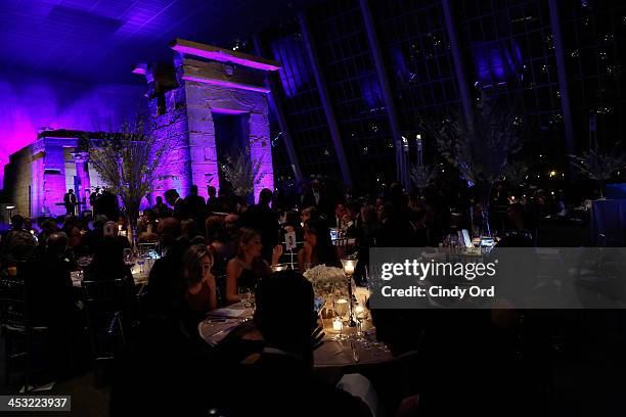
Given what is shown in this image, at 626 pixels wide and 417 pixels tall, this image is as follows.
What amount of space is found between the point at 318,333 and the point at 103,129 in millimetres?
22893

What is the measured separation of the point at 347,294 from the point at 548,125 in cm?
1911

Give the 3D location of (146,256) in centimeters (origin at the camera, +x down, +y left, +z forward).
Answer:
(62, 218, 561)

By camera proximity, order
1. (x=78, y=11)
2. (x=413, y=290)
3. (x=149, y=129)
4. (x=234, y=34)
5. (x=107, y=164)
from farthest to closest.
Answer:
(x=234, y=34) > (x=78, y=11) > (x=149, y=129) > (x=107, y=164) > (x=413, y=290)

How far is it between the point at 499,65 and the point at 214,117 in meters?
13.9

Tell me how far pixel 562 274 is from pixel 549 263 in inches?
8.4

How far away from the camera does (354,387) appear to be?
190 cm

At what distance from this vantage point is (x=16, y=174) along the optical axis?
1769cm

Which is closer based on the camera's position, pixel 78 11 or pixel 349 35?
pixel 78 11

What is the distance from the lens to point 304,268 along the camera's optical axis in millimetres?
5566

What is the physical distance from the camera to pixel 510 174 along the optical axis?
713 inches

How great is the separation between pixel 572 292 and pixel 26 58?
72.6ft

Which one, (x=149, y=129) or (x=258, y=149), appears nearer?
(x=149, y=129)

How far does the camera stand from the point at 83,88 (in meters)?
22.2

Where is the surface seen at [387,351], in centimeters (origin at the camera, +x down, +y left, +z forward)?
(75, -39, 224)

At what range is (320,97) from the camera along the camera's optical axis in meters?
23.2

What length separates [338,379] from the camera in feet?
8.22

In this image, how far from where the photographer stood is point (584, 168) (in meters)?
18.4

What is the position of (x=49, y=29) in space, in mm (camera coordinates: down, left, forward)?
(-6604, 9689, 15719)

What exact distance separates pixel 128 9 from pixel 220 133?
768cm

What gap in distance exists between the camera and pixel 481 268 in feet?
11.8

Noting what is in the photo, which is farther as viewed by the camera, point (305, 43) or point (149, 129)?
point (305, 43)

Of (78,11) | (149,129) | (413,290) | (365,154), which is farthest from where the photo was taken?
(365,154)
